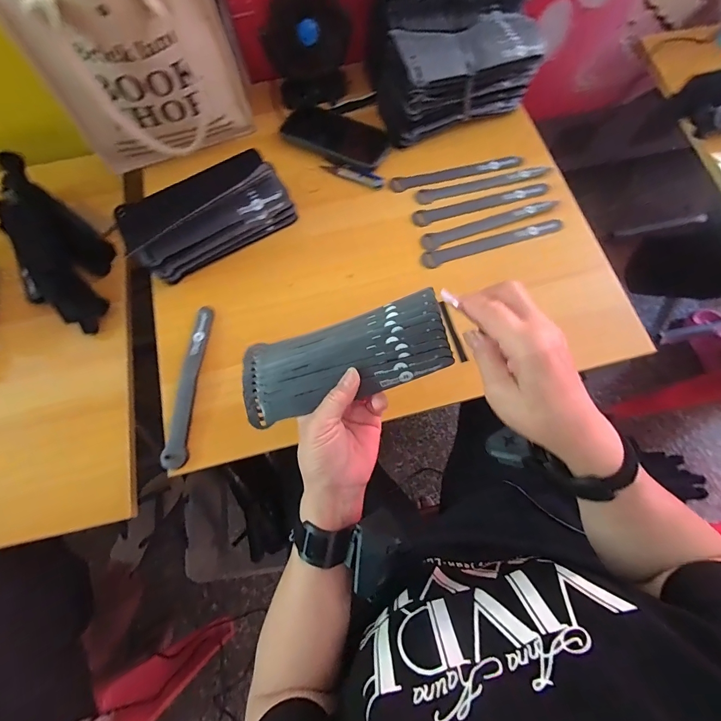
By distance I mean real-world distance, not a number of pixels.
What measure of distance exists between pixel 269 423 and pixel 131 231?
0.320 meters

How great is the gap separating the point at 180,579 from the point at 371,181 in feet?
3.166

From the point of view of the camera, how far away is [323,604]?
13.06 inches

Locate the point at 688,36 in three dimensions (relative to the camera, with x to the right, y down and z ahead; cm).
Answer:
(57.3, -56.6, 65.0)

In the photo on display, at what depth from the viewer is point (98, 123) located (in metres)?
0.481

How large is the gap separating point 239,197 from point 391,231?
20.5cm

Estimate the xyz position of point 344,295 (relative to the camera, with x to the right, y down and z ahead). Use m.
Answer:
(-0.020, -0.084, 0.477)

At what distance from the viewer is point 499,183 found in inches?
20.70

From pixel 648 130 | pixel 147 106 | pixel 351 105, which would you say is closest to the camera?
pixel 147 106

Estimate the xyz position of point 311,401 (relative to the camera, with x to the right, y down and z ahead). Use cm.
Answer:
(-4.6, 3.9, 35.2)

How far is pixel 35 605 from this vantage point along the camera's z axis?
56.6cm

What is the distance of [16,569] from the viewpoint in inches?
22.37

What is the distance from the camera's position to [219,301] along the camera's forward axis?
48.8 cm

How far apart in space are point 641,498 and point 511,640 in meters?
0.147

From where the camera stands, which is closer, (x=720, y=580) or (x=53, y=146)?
(x=720, y=580)

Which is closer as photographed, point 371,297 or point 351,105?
point 371,297

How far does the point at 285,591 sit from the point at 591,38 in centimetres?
103.2

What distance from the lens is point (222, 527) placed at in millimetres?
887

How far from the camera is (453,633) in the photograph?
10.93 inches

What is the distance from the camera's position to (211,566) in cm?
81.4

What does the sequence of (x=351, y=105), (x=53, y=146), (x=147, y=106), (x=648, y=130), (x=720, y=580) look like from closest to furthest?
1. (x=720, y=580)
2. (x=147, y=106)
3. (x=351, y=105)
4. (x=53, y=146)
5. (x=648, y=130)

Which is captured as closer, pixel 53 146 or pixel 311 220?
pixel 311 220

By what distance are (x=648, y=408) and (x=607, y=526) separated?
0.735m
